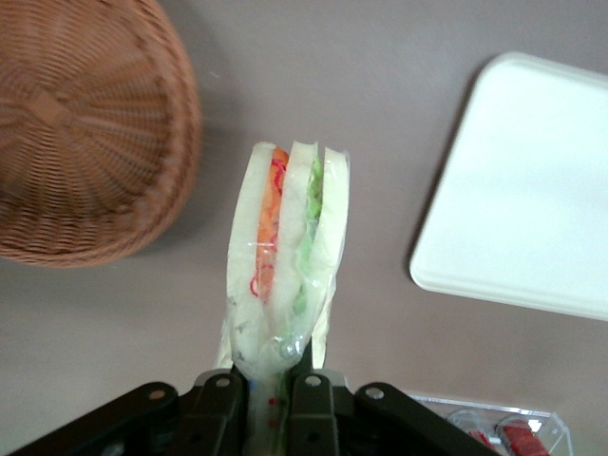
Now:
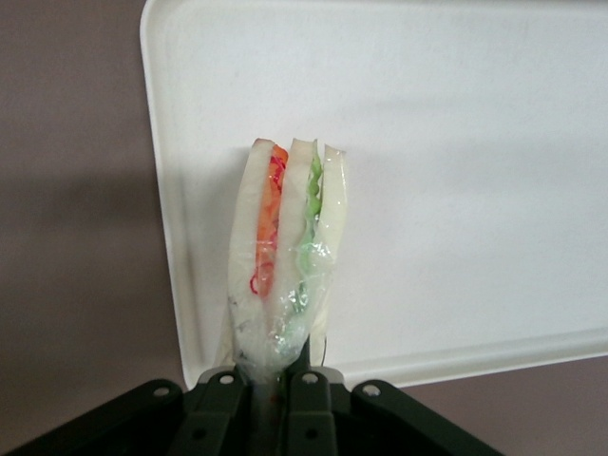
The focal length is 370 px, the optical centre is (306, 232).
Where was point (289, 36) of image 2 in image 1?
[547, 93]
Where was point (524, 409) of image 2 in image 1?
[572, 341]
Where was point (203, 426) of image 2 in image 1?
on the gripper
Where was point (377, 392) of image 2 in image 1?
on the gripper
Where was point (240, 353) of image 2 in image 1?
moved
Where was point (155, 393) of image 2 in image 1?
on the gripper
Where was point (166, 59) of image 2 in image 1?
[482, 90]
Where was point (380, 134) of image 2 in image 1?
[568, 158]
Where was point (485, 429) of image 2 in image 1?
[544, 345]
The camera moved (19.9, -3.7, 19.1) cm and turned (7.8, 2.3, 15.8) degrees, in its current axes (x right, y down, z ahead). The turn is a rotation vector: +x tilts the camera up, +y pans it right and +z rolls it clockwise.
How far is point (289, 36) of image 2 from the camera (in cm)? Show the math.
Same point in image 1: (547, 93)
Lens distortion: small
Without the rotation = (547, 93) rotated by (-7.8, -2.3, -15.8) degrees = (479, 97)
Parallax in x = 479 − 289 = 190 px
Pixels from centre = 479 − 306 = 173 px
Depth = (focal length × move right − pixels from centre × move ahead) ÷ parallax = (370 × 19.9 − 173 × 19.1) ÷ 190 = (7363 − 3304.3) ÷ 190 = 4058.7 ÷ 190 = 21.4 cm
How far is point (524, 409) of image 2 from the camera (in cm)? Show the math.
Same point in image 1: (572, 341)
Lens distortion: small
Without the rotation = (572, 341) rotated by (-7.8, -2.3, -15.8) degrees = (586, 317)
Parallax in y = 317 − 409 = -92 px
Pixels from centre = 317 − 232 = 85 px
Depth = (focal length × move down − pixels from centre × move ahead) ÷ parallax = (370 × (-3.7) − 85 × 19.1) ÷ (-92) = (-1369 − 1623.5) ÷ (-92) = -2992.5 ÷ (-92) = 32.5 cm
